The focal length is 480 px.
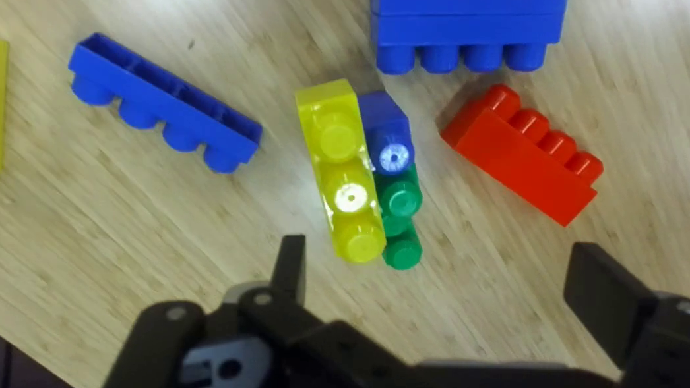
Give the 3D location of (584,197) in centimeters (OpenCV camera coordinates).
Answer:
(19.2, 0.3, 38.4)

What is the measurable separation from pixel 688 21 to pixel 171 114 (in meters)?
0.383

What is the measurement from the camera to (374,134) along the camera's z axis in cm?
28.3

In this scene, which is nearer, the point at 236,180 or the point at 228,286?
the point at 236,180

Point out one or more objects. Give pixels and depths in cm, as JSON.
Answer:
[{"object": "red brick", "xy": [524, 161], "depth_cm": 36.5}, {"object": "wide blue brick", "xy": [468, 15], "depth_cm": 31.3}]

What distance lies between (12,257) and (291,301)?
1.211ft

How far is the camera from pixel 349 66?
349mm

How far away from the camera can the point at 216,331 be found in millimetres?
111

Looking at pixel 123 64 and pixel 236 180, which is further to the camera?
pixel 236 180

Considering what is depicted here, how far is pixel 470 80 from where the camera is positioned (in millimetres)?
363

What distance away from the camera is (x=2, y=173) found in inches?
13.98

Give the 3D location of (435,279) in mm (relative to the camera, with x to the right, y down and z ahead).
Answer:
(82, 78, 439)

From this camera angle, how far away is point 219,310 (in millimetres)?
119

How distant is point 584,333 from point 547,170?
22.3 centimetres

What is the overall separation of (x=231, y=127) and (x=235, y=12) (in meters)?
0.077

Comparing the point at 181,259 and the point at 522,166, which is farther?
the point at 181,259

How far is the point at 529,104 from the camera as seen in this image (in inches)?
14.91

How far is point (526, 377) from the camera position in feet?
0.303
